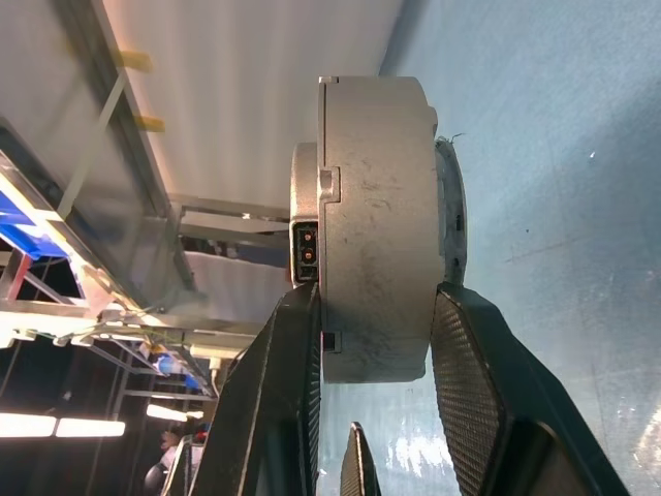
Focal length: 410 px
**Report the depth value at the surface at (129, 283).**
Approximately 86.7 cm.

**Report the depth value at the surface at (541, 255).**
Approximately 20.9 cm.

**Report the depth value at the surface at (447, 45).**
Approximately 38.6 cm.

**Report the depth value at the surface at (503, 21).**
Approximately 28.3 cm.

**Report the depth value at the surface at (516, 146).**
Approximately 24.3 cm.

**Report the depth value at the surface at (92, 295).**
Approximately 83.3 cm.

